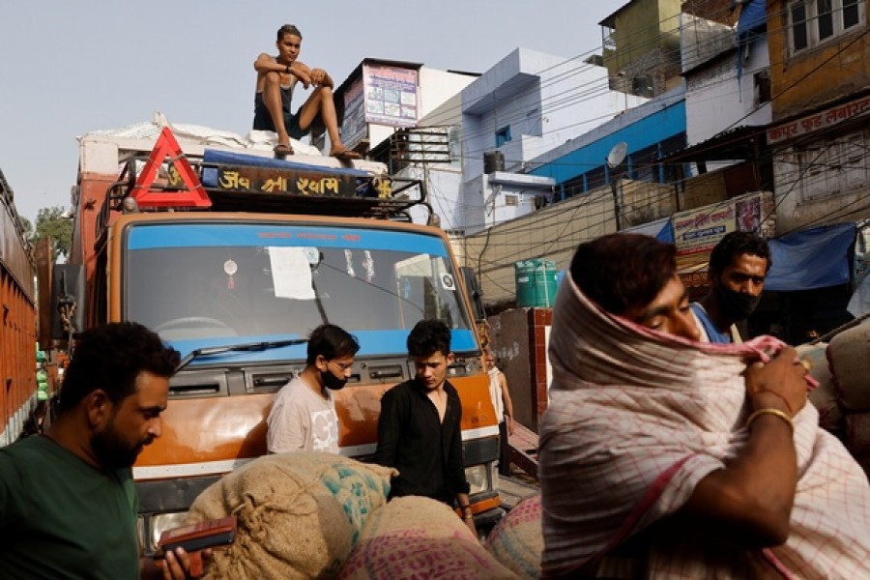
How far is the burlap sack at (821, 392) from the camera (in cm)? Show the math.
Opposite edges: (814, 343), (834, 434)
Actual span ~ 29.0 cm
Span in the image = sqrt((834 - 814)**2 + (434 - 343)**2) = 93 px
Focal length ~ 750 px
Distance from the camera = focal length * actual span / span in the image = 750 * 29.0 / 93 = 233.9 cm
